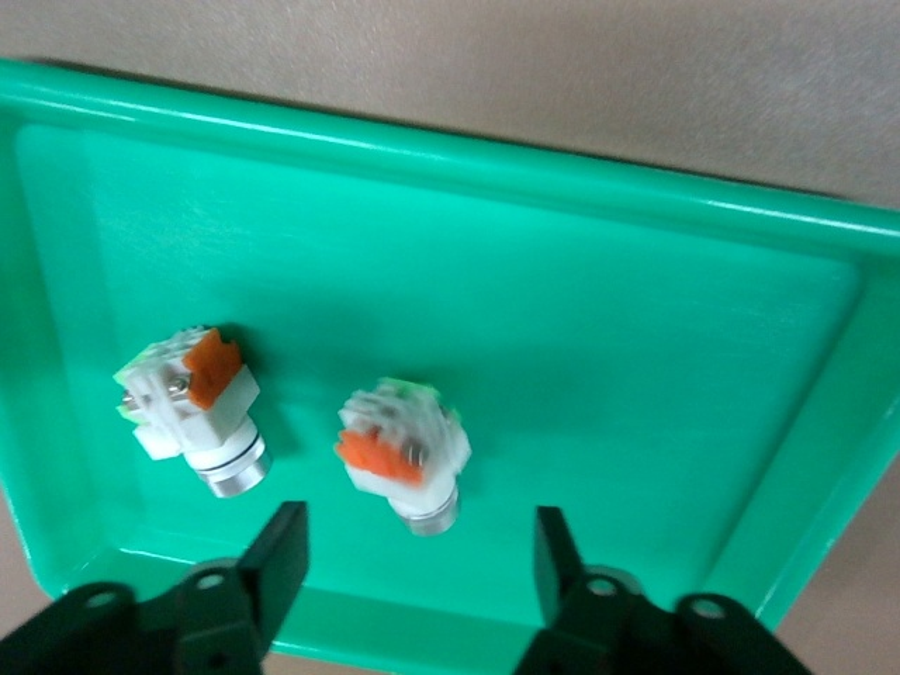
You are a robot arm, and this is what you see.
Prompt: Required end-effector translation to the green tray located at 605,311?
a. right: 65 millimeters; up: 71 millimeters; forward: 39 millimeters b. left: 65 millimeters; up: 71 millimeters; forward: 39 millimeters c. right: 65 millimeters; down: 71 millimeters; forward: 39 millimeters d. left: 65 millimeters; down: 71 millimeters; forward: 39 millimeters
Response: a

